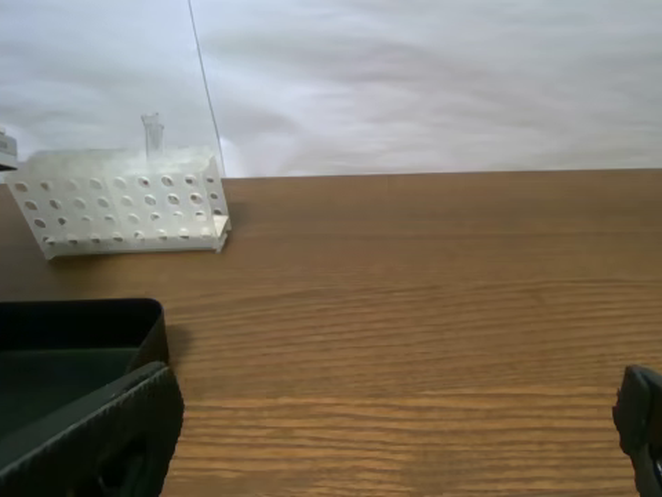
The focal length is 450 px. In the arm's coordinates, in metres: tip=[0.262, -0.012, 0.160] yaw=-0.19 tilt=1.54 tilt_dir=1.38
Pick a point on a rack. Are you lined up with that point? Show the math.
Rack: pixel (124, 206)
Going straight down, the gripper lands: below the picture
Error right in the picture ≈ -0.276 m
Error up in the picture ≈ 0.333 m
Picture right, in the arm's axes = (cos(yaw), sin(yaw)) = (cos(-0.19), sin(-0.19)) = (0.982, -0.189)
Picture up, in the arm's axes = (-sin(yaw), cos(yaw)) = (0.189, 0.982)
Move = error right × picture right + error up × picture up = -0.276 × (0.982, -0.189) + 0.333 × (0.189, 0.982) = (-0.208, 0.379) m
Goal = tip + move = (0.262, -0.012) + (-0.208, 0.379) = (0.054, 0.367) m
Length of the move = √((-0.208)² + 0.379²) = 0.432 m
Lined up (within 0.02 m)? 0.432 ≥ 0.02, so no
